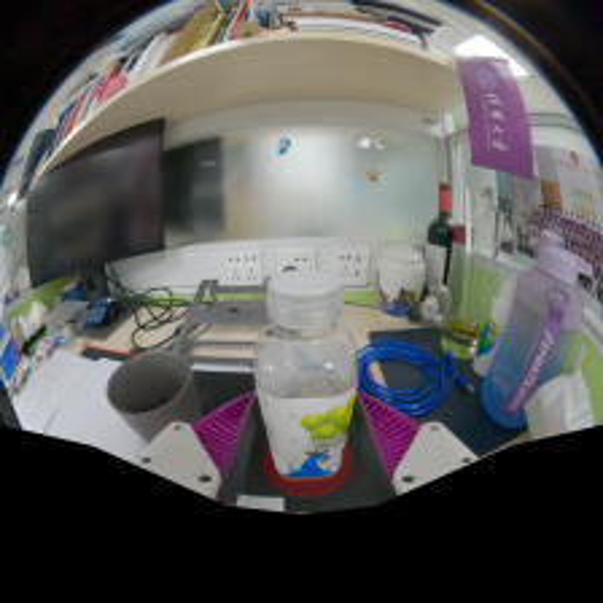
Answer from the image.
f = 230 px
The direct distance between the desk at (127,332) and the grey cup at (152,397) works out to 31.9 centimeters.
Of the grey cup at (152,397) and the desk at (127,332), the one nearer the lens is the grey cup.
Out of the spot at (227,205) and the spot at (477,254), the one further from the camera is the spot at (227,205).
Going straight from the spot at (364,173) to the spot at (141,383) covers 53.1 centimeters.
